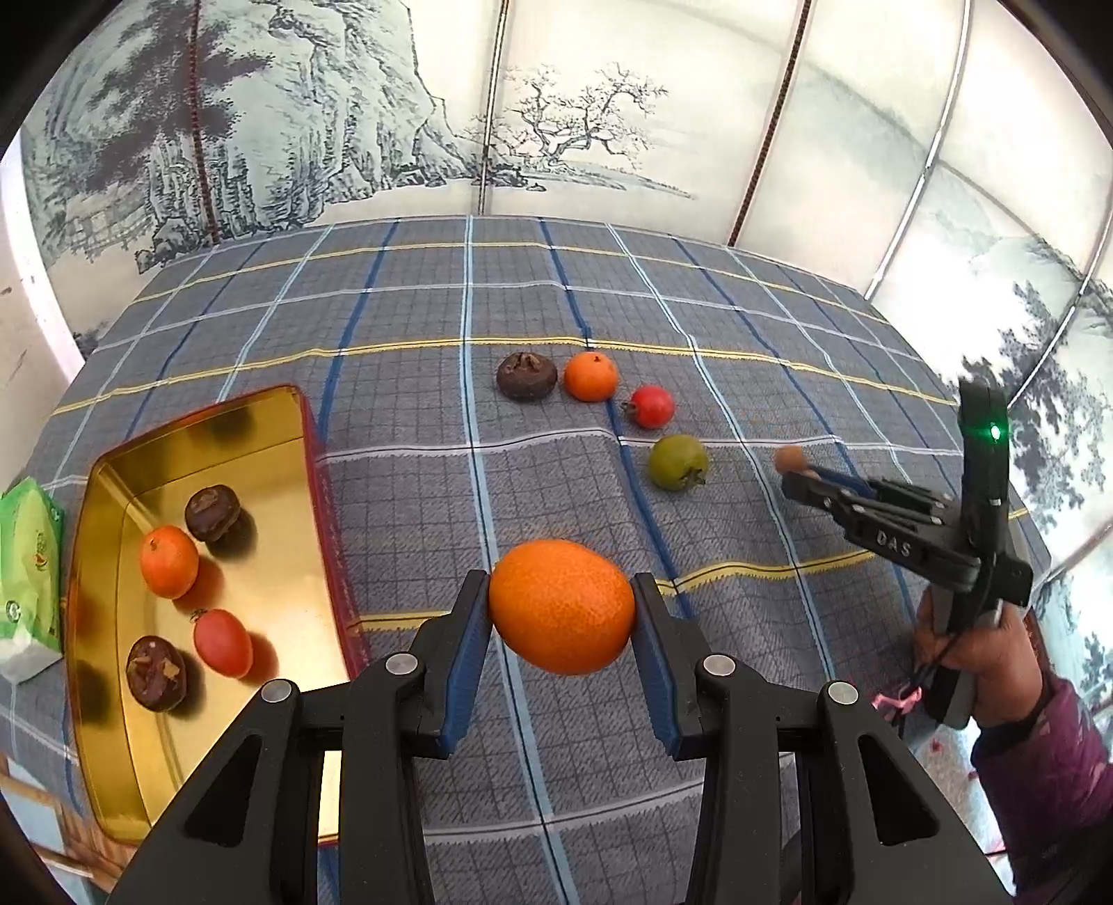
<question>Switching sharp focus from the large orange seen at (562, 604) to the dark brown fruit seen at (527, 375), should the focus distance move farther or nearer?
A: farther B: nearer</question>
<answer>A</answer>
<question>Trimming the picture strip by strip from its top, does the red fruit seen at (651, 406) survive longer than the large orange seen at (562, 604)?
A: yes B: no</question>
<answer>B</answer>
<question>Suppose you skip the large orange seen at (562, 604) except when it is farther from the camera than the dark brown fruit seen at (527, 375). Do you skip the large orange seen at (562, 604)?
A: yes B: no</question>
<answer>A</answer>
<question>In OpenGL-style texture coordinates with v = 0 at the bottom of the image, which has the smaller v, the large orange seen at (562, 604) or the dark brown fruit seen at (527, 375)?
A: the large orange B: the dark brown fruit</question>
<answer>A</answer>
